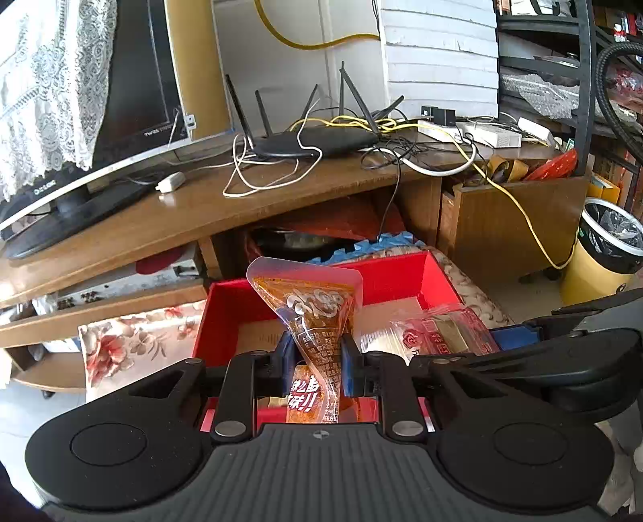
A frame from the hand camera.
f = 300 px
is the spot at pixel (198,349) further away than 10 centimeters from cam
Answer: yep
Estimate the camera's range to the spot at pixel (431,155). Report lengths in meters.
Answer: 0.502 meters
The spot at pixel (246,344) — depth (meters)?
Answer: 0.371 meters
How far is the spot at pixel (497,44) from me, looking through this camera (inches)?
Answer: 24.0 inches
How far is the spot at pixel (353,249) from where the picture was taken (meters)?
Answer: 0.538 meters
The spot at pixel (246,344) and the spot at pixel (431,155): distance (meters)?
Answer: 0.451 meters
